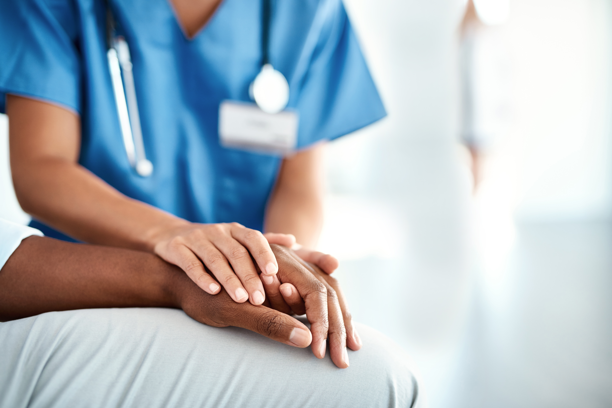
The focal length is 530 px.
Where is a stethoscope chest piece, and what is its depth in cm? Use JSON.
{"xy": [270, 90], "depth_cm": 51.6}
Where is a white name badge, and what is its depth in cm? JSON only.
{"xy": [257, 128], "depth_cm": 52.2}
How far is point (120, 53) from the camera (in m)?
0.472
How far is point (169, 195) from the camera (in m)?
0.507
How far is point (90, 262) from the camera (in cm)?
34.1
